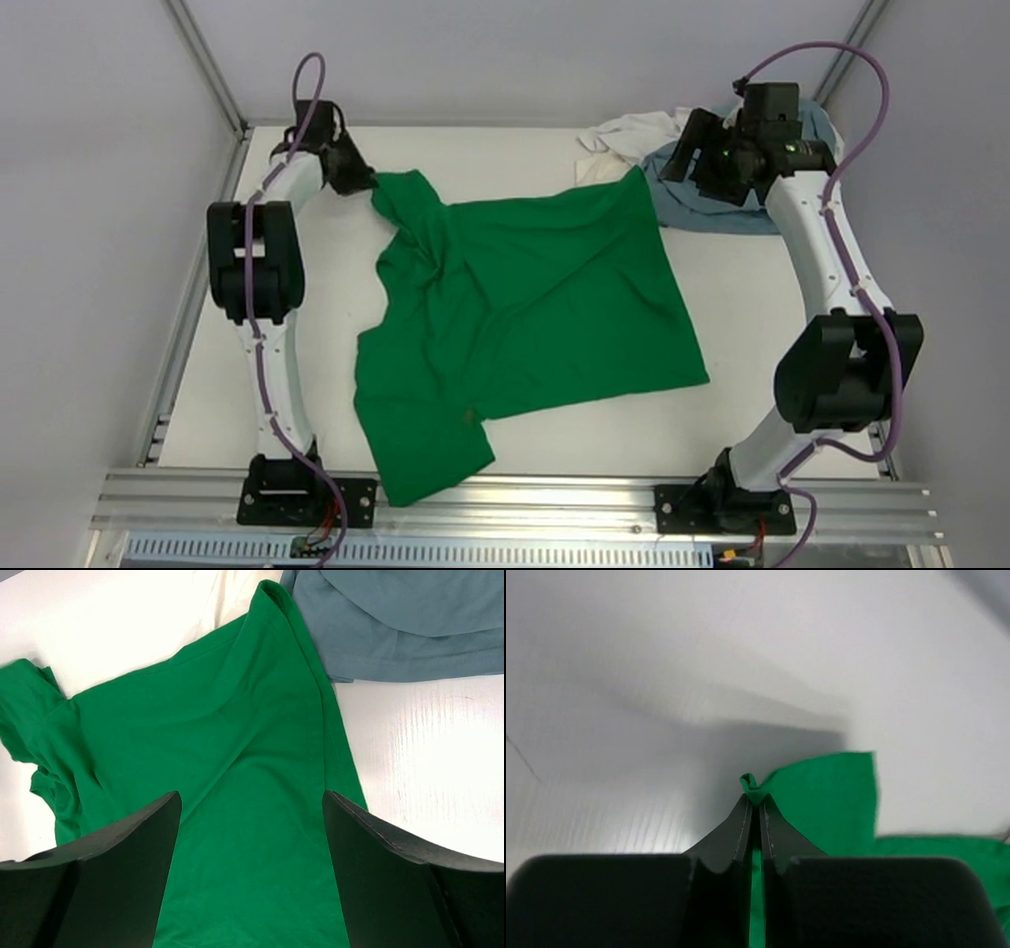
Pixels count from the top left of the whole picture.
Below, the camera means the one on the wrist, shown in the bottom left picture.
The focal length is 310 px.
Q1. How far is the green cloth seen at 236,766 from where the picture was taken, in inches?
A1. Close to 14.9 inches.

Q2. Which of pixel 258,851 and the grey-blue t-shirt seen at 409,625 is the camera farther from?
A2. Probably pixel 258,851.

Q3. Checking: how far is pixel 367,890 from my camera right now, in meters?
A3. Roughly 0.093 meters from the viewpoint.

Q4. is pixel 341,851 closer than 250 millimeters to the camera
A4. yep

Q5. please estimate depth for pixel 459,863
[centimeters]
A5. It's 6.5 centimeters away.

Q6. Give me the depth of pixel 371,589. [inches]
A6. I'd estimate 10.8 inches.

